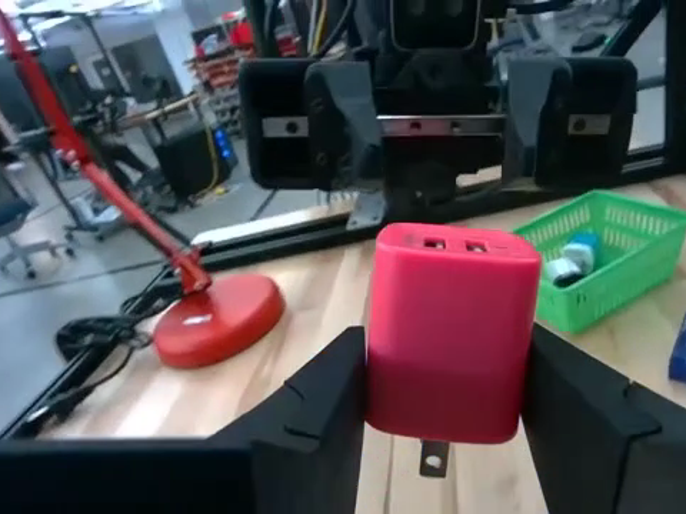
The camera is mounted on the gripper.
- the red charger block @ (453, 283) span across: 1.2 in.
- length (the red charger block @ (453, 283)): 1.7 in.
